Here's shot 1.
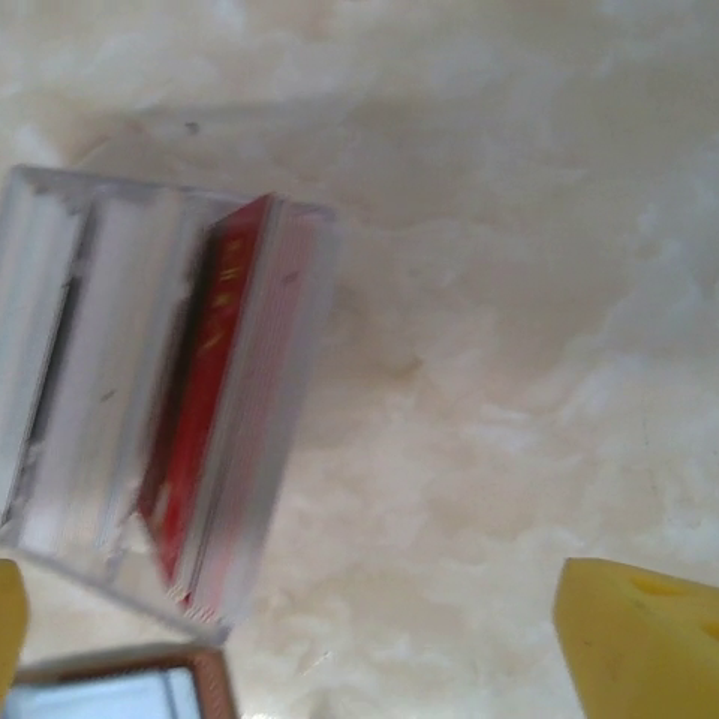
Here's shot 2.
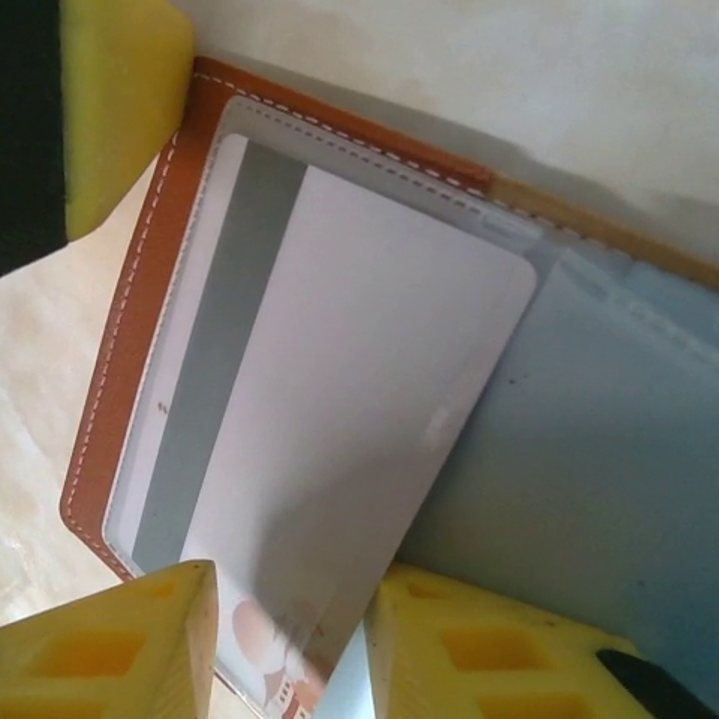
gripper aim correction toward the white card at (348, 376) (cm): right 0.8; up 3.2
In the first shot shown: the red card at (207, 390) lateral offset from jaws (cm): left 1.8
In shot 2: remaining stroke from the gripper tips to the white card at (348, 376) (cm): 1.1
